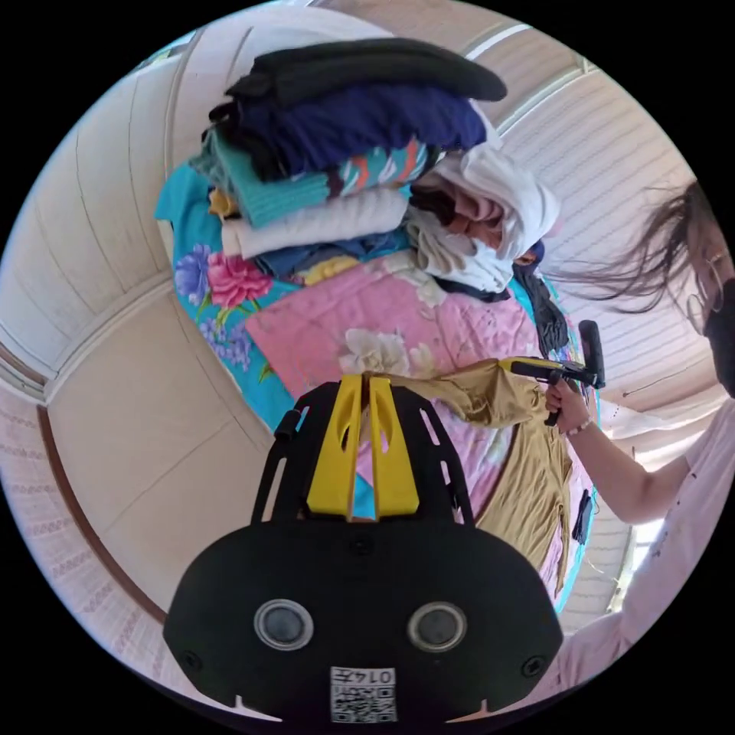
Question: Judging from the image, how far is the spot at (x=475, y=270) from the spot at (x=464, y=344), in inches? A rough figure will do.
Answer: The distance is about 7 inches.

Question: Work out which of the spot at (x=436, y=383) and the spot at (x=443, y=231) is closer to the camera.
Answer: It looks like the spot at (x=436, y=383) is nearer.

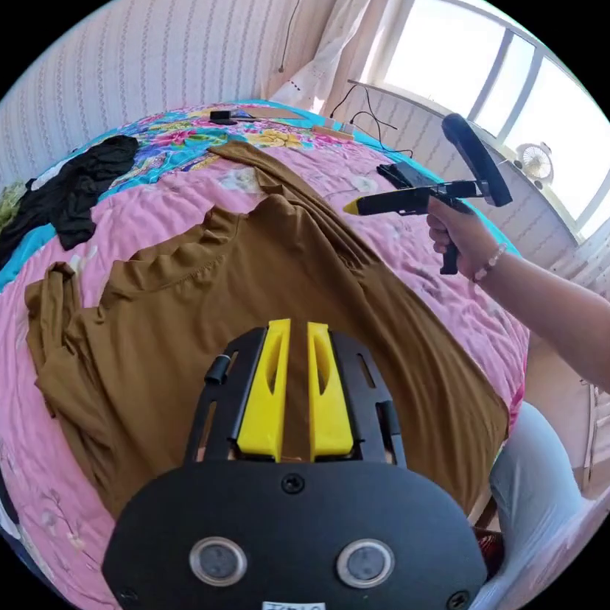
Question: Judging from the image, how far is the spot at (x=415, y=152) from the spot at (x=428, y=467), in inches? A rough figure will do.
Answer: The distance is about 67 inches.

Question: Work out which of the spot at (x=428, y=467) and the spot at (x=132, y=418) is closer to the camera.
Answer: It looks like the spot at (x=132, y=418) is nearer.

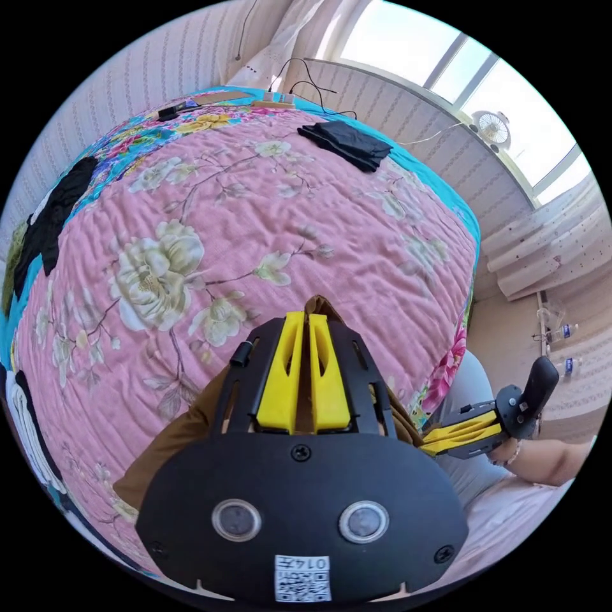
Question: Judging from the image, how far is the spot at (x=186, y=274) from the spot at (x=398, y=160), in inches? A rough figure will do.
Answer: The distance is about 29 inches.

Question: Work out which of the spot at (x=213, y=204) and the spot at (x=186, y=274) is closer to the camera.
Answer: It looks like the spot at (x=186, y=274) is nearer.

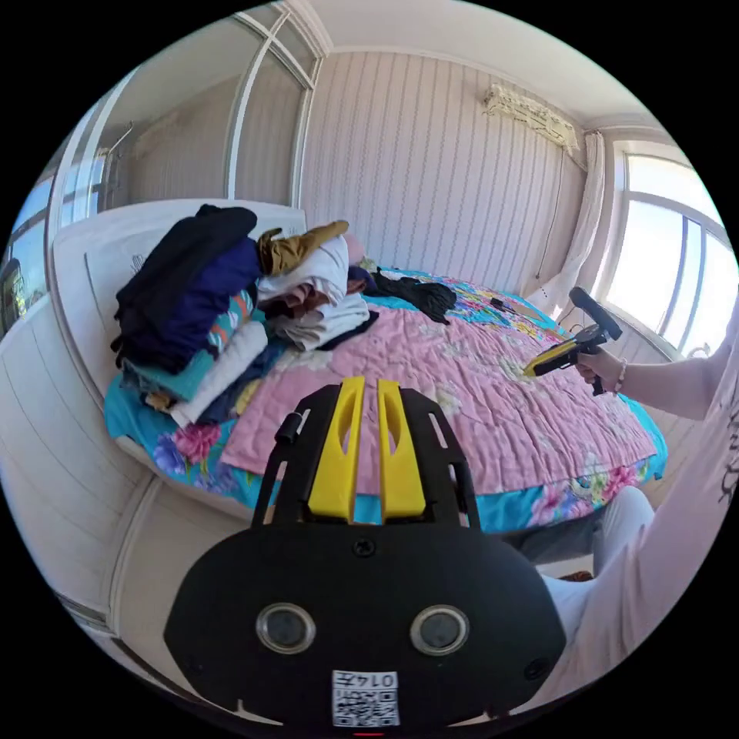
Question: Judging from the image, how far is the spot at (x=514, y=352) from the spot at (x=298, y=329), in inches? A rough figure will do.
Answer: The distance is about 32 inches.

Question: Work out which of the spot at (x=240, y=463) and the spot at (x=537, y=448) is closer to the camera.
Answer: It looks like the spot at (x=240, y=463) is nearer.

